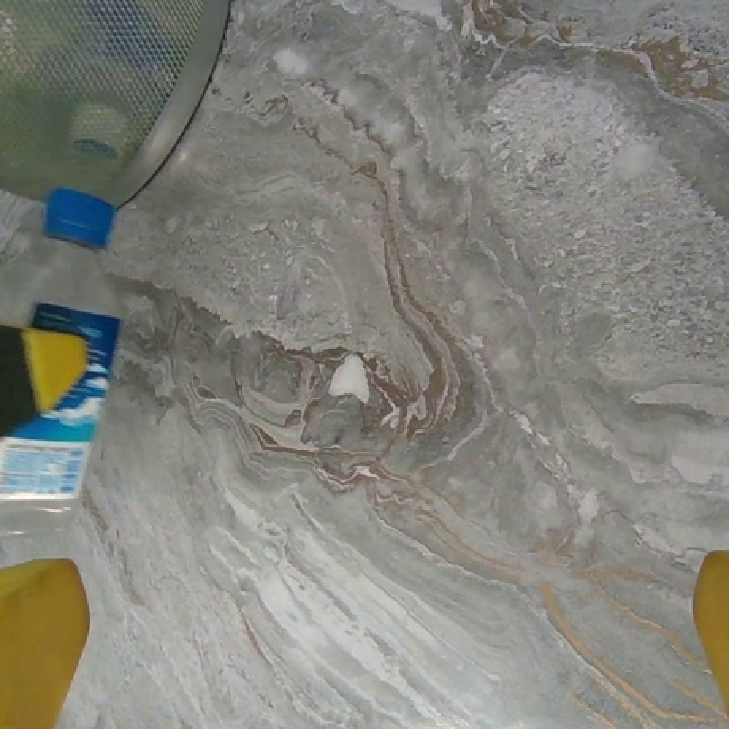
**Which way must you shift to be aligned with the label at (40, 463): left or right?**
Left

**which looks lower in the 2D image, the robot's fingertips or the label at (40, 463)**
The robot's fingertips

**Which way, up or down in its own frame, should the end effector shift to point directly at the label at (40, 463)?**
Down

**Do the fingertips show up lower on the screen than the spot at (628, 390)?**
Yes

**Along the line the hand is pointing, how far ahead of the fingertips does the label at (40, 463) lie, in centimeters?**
16.4 cm

